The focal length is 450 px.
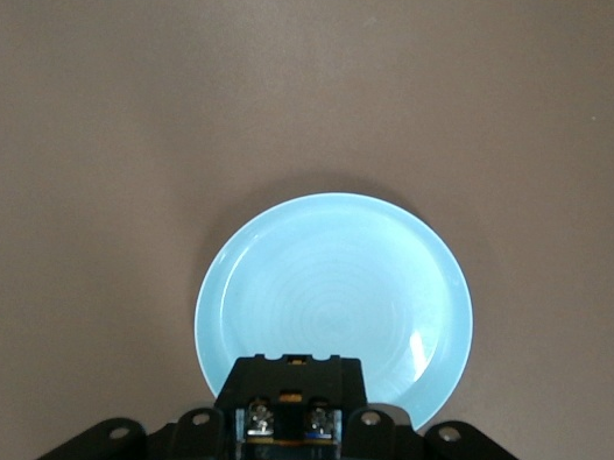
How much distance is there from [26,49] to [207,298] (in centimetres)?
19.7

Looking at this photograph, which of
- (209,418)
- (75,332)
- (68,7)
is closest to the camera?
(209,418)

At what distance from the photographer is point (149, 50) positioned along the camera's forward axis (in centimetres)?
29.3

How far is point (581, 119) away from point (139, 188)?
30.5 cm

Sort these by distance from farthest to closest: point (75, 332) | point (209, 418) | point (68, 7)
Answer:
1. point (75, 332)
2. point (68, 7)
3. point (209, 418)

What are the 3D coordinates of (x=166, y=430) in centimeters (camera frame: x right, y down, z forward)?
(-3.8, 5.4, 12.2)

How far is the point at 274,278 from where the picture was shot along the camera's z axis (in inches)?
12.13

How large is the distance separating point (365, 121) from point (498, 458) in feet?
0.777

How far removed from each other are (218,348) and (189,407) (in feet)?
0.181

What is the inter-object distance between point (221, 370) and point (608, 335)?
28.3cm

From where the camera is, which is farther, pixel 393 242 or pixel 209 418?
pixel 393 242

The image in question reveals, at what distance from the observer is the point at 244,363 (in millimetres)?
148

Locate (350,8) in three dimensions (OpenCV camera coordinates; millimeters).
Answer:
(28, -144, 290)

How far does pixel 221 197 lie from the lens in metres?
0.307

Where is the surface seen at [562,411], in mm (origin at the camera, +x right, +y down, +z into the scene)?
(193, 137, 331)

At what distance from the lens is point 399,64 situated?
0.296m

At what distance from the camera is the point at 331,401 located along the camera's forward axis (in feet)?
0.415

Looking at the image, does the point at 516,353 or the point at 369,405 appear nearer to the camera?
the point at 369,405

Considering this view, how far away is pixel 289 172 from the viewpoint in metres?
0.305

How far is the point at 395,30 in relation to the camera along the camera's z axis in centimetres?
29.3

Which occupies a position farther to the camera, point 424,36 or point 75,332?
point 75,332

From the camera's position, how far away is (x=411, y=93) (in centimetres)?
29.8

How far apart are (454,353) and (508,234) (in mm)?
91
